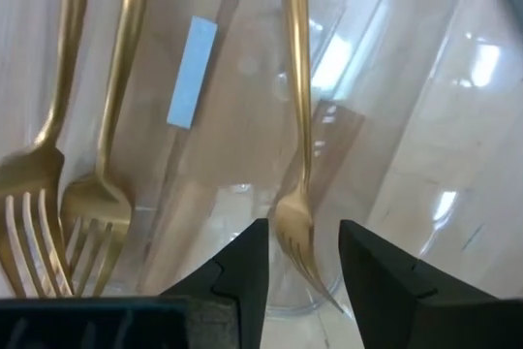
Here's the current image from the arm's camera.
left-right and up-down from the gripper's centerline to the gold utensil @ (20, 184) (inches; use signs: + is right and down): -3.9, -0.6
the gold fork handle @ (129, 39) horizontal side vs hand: left
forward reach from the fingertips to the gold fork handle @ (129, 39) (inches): 1.0
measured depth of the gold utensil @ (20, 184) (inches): 4.3
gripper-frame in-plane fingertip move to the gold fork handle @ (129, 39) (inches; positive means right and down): -2.5, -2.5
